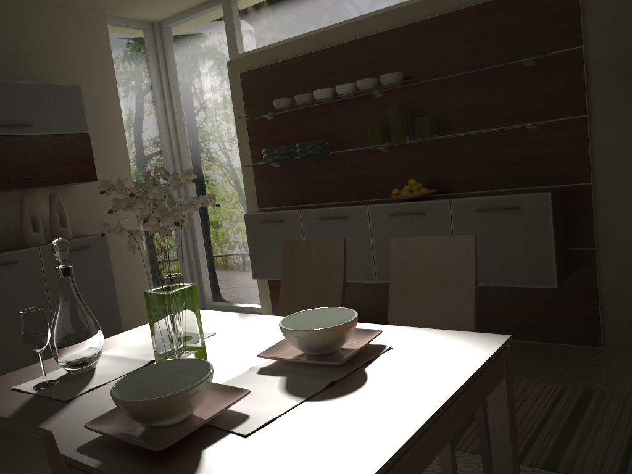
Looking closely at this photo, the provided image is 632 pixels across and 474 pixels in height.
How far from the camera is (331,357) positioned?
155 cm

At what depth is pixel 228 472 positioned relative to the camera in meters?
1.03

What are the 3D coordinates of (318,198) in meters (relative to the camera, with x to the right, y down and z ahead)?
(0.02, -0.32, 4.57)

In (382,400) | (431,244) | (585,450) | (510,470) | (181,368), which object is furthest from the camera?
(585,450)

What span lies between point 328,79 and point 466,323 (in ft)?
9.19

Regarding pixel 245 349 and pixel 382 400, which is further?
pixel 245 349

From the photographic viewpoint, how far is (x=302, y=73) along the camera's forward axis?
175 inches

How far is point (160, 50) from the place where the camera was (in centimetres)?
554

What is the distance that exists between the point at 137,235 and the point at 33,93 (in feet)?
10.5

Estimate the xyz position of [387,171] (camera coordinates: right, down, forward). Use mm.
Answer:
(539, -497, 4139)

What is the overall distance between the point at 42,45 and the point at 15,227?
5.02ft

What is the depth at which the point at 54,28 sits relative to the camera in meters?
4.62

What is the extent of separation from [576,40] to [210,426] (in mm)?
3117

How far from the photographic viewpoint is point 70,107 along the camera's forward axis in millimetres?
4358

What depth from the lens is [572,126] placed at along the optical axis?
3.33 meters

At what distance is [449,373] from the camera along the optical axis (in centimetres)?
136

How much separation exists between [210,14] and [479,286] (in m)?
3.49

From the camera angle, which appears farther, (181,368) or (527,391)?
(527,391)

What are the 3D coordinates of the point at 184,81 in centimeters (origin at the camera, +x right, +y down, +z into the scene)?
(-133, -157, 550)

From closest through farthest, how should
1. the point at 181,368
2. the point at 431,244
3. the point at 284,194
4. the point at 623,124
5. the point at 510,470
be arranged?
1. the point at 181,368
2. the point at 510,470
3. the point at 431,244
4. the point at 623,124
5. the point at 284,194

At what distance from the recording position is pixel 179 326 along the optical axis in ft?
5.17

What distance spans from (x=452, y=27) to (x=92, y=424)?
11.0 feet

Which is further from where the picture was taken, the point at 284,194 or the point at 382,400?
the point at 284,194
